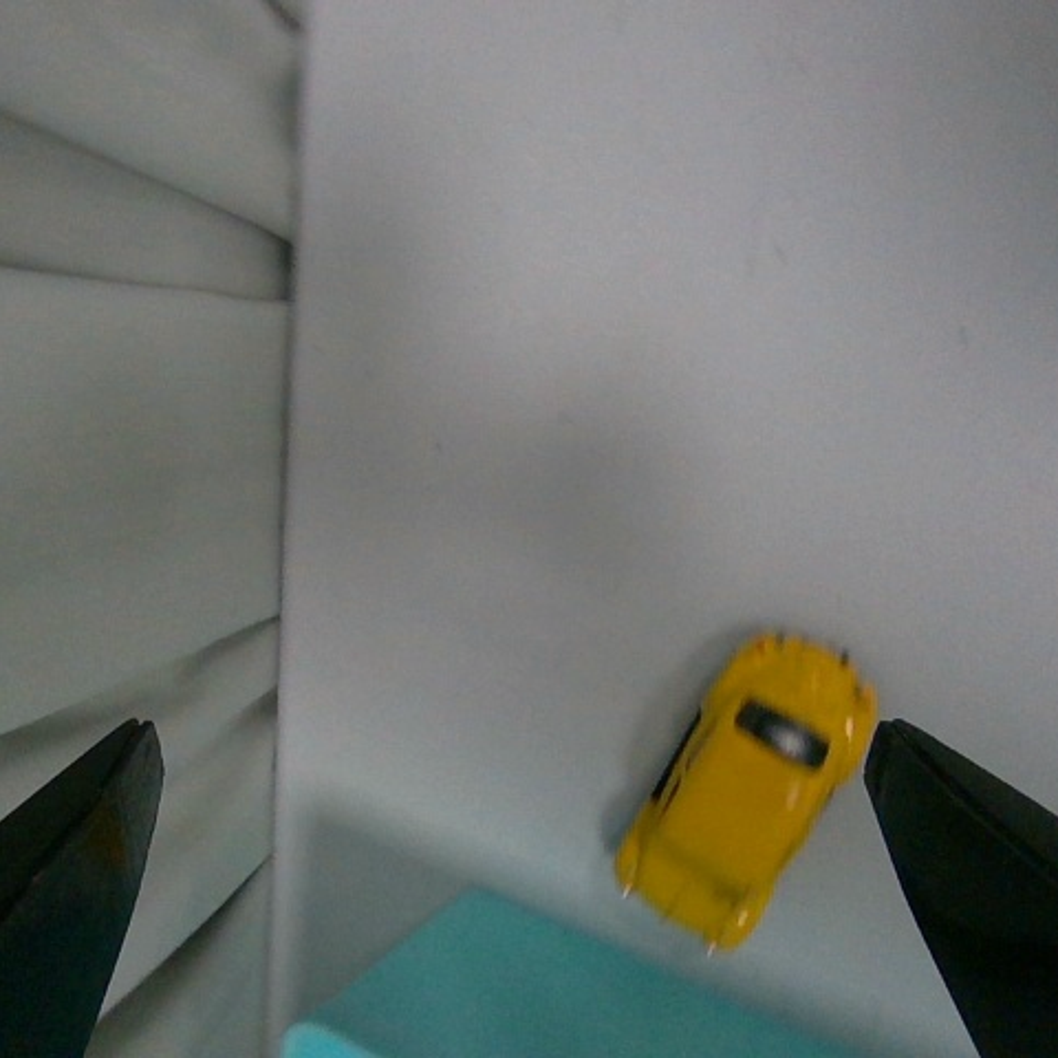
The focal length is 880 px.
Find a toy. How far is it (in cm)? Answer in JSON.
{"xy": [781, 732], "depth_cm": 24.3}
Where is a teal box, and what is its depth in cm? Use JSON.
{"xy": [492, 979], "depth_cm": 29.4}
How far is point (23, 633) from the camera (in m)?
0.236
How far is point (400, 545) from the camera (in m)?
0.342
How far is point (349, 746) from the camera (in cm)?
36.8
